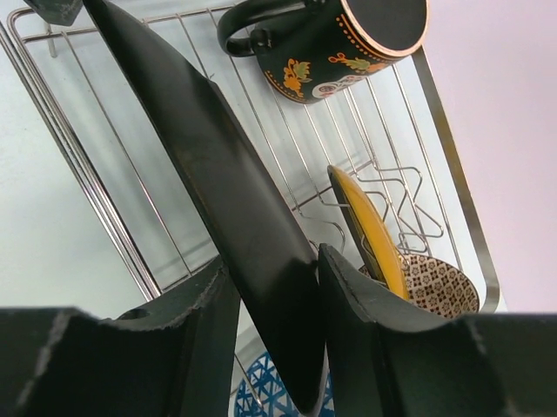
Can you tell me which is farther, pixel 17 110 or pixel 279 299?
pixel 17 110

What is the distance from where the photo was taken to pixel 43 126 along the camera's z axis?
24.2 cm

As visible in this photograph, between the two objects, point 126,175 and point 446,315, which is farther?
point 446,315

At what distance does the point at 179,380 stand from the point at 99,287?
0.750 feet

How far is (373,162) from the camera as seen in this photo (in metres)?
0.423

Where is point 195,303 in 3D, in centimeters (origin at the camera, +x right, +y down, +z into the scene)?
(-2.1, 2.2, 8.2)

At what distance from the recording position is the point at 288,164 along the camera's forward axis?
355mm

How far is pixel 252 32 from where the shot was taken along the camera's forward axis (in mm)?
290

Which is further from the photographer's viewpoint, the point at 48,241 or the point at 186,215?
the point at 186,215

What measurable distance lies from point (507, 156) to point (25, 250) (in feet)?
1.865

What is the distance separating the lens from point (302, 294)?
13.5 cm

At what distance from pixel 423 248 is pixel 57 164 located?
425 mm

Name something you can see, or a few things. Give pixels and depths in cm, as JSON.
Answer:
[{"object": "dark plate", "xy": [209, 157], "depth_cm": 12.5}, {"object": "yellow-centred plate", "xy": [370, 234], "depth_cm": 23.3}]

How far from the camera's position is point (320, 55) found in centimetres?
26.2

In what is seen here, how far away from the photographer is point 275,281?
0.125 m

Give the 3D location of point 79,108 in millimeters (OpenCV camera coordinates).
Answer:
(-154, -78, 255)

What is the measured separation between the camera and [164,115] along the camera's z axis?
0.116 m
